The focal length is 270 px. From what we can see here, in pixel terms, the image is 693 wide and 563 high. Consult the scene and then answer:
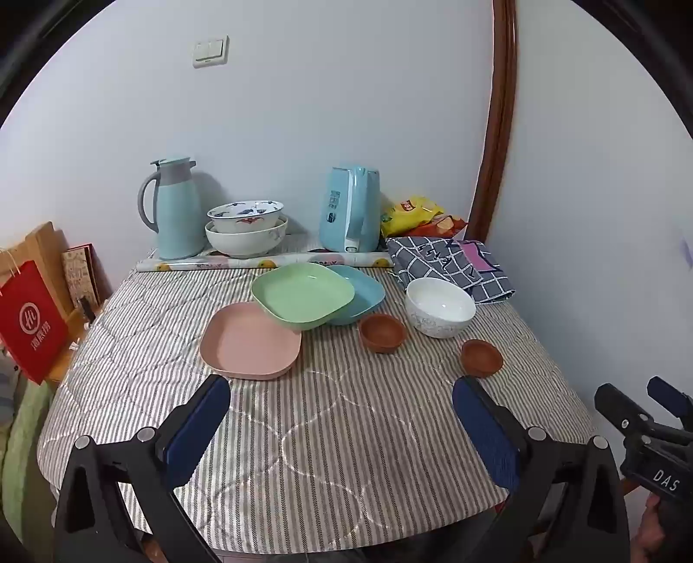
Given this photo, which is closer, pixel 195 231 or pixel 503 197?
pixel 195 231

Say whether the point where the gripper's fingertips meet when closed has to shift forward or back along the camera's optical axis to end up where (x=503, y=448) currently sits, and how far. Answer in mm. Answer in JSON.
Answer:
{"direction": "back", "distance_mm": 66}

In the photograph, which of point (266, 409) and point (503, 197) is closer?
point (266, 409)

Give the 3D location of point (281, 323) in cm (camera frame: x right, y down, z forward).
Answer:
(-8.0, 2.9, 34.8)

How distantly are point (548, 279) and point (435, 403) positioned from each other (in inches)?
18.86

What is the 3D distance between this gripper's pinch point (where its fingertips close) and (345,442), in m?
0.189

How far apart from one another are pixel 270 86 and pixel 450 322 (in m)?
0.656

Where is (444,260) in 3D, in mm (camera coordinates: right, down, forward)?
(228, -92, 557)

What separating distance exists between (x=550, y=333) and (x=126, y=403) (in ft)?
2.813

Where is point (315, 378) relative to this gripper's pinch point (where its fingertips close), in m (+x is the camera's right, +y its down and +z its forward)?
(-0.035, 0.067, 0.211)

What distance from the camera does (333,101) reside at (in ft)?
1.724

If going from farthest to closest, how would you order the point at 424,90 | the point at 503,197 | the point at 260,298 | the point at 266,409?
the point at 503,197, the point at 424,90, the point at 260,298, the point at 266,409

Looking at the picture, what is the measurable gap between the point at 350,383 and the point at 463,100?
789mm

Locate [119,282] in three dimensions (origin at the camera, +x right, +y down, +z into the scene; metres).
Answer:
(-0.757, -0.065, 0.670)

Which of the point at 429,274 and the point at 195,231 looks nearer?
the point at 429,274

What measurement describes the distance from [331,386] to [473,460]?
20.8cm

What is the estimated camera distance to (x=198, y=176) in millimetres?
566

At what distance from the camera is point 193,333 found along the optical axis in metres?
0.379

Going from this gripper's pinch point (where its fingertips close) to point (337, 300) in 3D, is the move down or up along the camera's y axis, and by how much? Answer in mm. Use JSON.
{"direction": "up", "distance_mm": 36}

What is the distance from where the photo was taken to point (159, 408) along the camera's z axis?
0.265 m

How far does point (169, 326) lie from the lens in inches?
15.06

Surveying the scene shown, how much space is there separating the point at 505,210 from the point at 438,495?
751 millimetres

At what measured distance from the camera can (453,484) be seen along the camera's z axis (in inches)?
9.07

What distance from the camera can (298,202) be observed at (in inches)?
26.28

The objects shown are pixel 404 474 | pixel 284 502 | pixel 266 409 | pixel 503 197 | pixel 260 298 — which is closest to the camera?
pixel 284 502

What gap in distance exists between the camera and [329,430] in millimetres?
283

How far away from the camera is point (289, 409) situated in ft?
0.983
